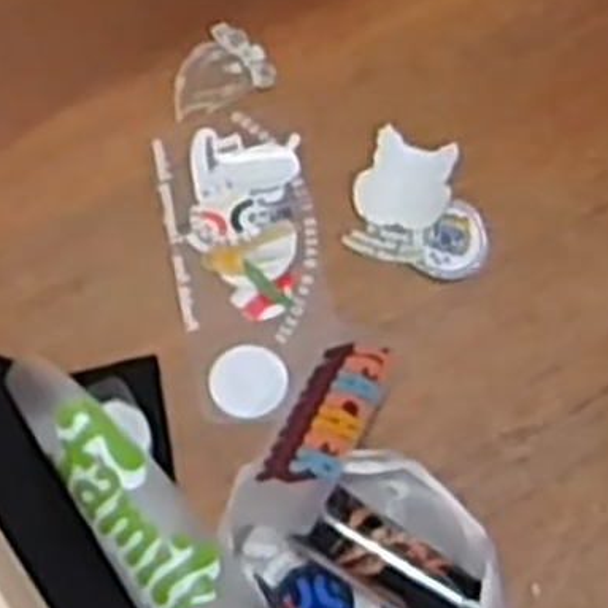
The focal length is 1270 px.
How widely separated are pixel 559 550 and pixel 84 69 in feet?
1.678

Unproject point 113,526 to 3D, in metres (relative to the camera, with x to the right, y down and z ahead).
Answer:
(-0.119, 0.139, 0.802)

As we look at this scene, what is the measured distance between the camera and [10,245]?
3.156ft

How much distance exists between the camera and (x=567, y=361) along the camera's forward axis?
89.7 cm

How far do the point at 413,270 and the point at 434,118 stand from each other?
0.403ft

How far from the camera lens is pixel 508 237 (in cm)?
93.8

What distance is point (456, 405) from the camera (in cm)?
88.8

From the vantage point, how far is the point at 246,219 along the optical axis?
37.62 inches

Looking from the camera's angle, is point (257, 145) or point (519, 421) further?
point (257, 145)

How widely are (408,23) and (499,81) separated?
8.2cm

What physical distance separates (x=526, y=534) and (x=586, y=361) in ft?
0.438

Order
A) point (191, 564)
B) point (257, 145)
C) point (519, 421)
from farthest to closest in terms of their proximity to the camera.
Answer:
point (257, 145)
point (519, 421)
point (191, 564)

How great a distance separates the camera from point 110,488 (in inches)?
31.85

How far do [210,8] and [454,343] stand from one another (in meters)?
0.330

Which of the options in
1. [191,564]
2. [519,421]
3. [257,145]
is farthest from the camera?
[257,145]

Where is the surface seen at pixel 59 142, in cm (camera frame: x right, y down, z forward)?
(-18.1, -11.9, 99.8)

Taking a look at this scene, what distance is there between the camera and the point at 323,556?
0.815 m

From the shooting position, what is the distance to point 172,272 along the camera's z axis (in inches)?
37.19

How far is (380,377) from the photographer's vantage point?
2.882ft

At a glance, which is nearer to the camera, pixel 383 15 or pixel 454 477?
pixel 454 477

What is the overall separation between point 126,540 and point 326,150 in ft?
1.106

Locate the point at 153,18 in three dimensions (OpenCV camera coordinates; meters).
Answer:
(-0.113, -0.217, 1.028)

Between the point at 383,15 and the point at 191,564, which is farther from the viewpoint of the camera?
the point at 383,15
